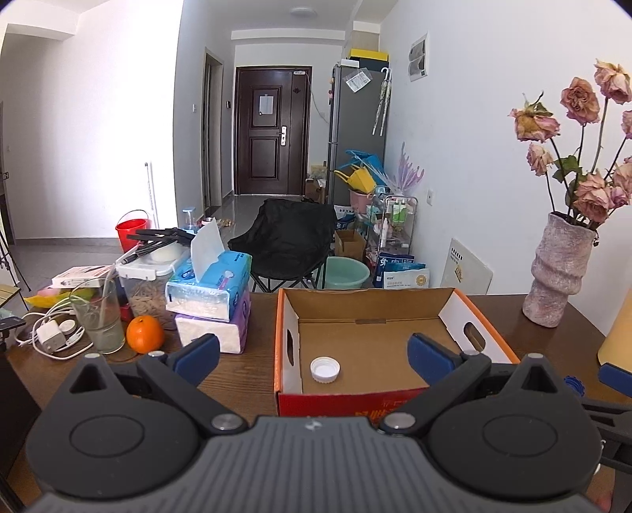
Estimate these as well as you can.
[request] camera to the white bottle cap distance pls
Tell me briefly.
[reply] 39.1 centimetres, roughly.
[request] Would you say the spot at pixel <300, 369> is behind the spot at pixel <437, 63>, depth-wise, from the camera's view? Reply YES or NO.
[reply] NO.
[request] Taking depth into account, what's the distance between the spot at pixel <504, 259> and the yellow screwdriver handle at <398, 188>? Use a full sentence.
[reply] I'd need a view that shows the yellow screwdriver handle, and this one doesn't.
[request] Depth to the spot at pixel <79, 373>, please. Tell me briefly.
[reply] I'd say 6.6 centimetres.
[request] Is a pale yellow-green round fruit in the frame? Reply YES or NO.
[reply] NO.
[request] Where in the image do you see an open cardboard box, and how far from the camera (in cm)?
[reply] <395, 308>, 51.6 centimetres
